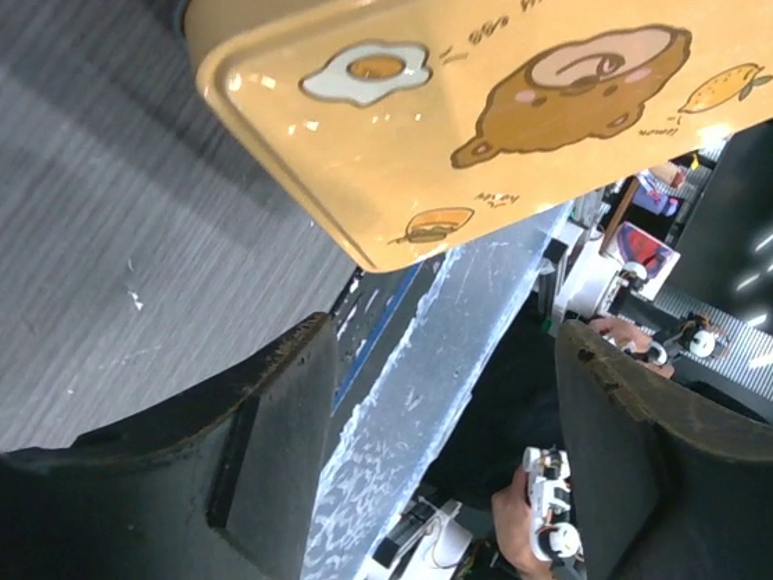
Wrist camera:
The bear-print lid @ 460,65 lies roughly 64 millimeters from the fingertips.
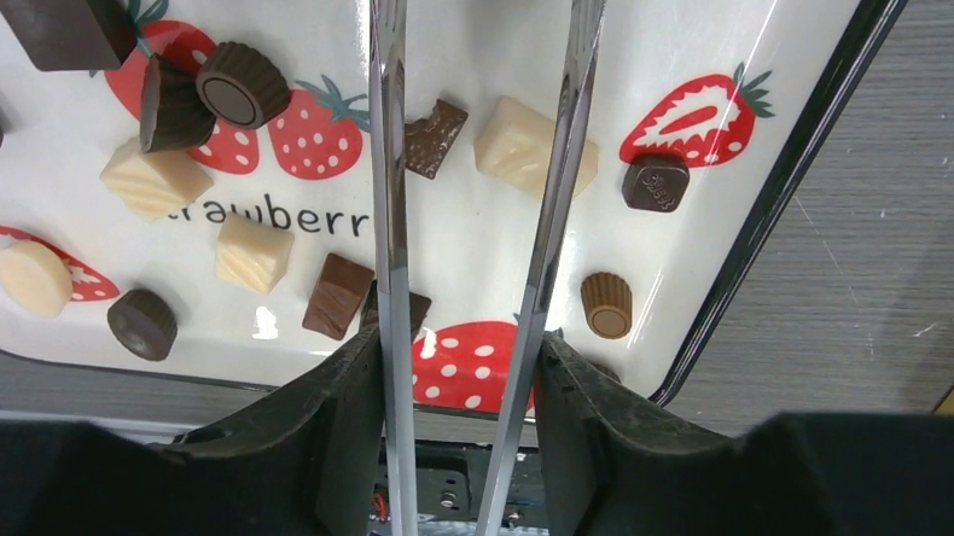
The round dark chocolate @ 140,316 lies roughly 166 millimeters from the fingertips.
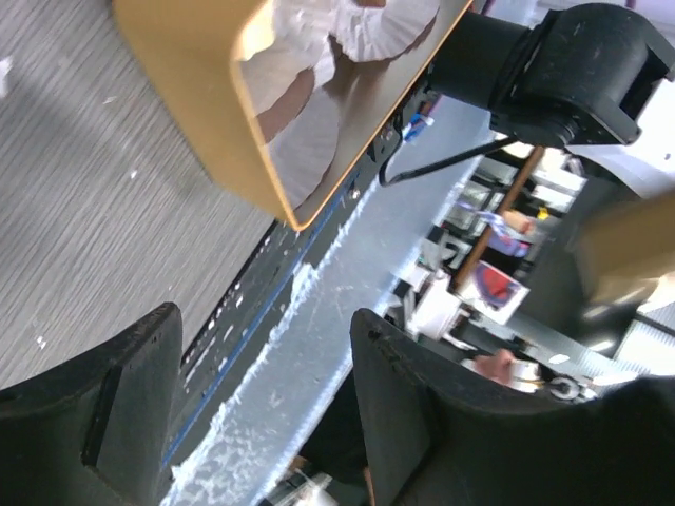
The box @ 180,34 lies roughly 86 millimeters from the fingertips.
